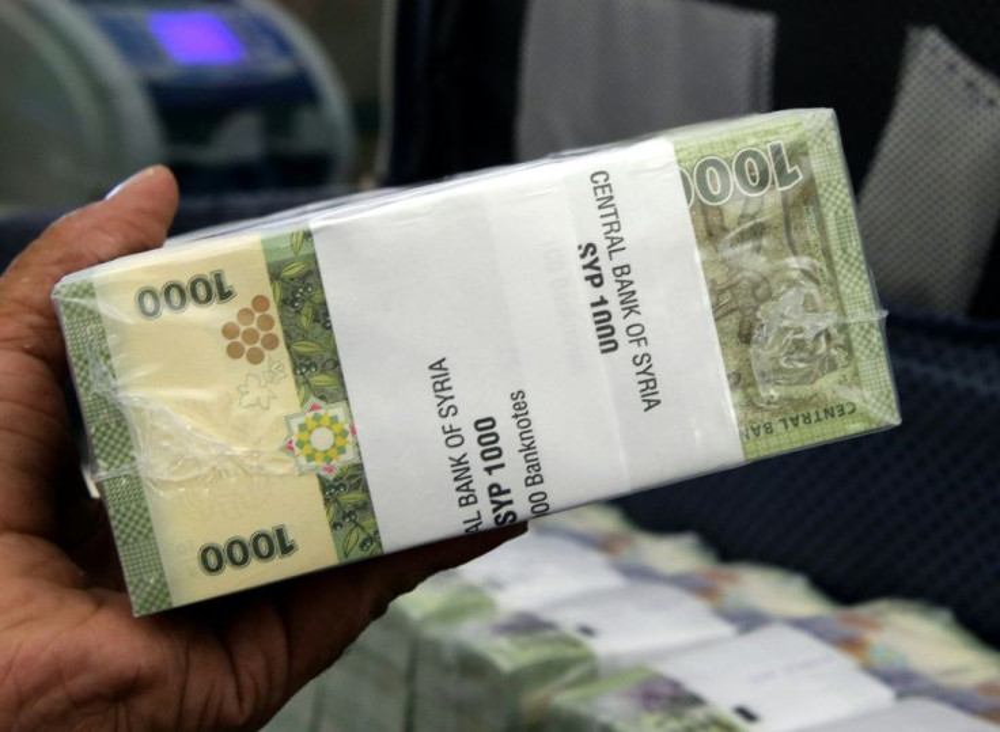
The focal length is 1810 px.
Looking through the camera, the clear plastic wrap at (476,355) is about 360 millimetres away.
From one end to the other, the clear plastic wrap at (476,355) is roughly 158 millimetres.
